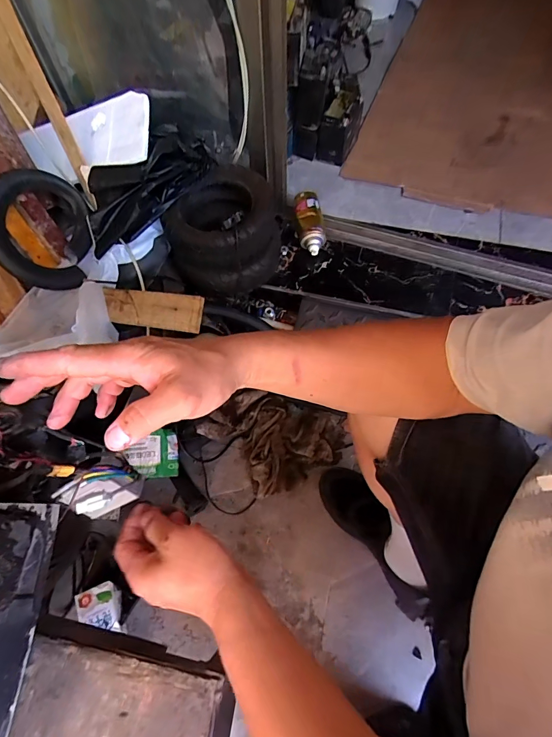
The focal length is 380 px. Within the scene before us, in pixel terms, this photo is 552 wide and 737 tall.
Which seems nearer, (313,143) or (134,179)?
(134,179)

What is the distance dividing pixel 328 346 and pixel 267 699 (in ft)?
0.88

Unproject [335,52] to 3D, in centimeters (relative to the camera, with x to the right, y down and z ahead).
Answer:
(18.2, -99.1, 119.5)

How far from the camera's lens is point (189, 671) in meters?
0.37

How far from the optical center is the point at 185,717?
1.143ft

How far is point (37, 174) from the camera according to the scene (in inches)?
29.59

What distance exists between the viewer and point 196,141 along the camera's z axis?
0.81 meters

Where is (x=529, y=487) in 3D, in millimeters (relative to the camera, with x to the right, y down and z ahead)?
(196, 92, 306)

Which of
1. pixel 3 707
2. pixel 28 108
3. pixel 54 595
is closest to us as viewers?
pixel 3 707

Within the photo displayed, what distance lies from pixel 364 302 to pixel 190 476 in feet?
1.84

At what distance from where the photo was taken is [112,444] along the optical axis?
0.909 feet

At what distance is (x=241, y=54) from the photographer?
27.56 inches

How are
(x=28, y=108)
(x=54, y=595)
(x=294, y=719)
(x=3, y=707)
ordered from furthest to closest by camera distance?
(x=28, y=108), (x=54, y=595), (x=3, y=707), (x=294, y=719)

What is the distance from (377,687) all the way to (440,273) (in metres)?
0.85

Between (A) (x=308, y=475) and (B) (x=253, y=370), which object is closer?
(B) (x=253, y=370)

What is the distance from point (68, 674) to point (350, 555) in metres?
0.52

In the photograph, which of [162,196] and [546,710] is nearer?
[546,710]

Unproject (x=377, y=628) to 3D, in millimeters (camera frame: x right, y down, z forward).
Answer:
(180, 465, 694)

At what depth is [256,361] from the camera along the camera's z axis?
0.32 m

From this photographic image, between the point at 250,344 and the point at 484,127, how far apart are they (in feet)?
4.26

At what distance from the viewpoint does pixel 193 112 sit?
1041mm

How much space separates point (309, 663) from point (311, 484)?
0.50 m

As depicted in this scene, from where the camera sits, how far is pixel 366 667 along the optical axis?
0.67 metres
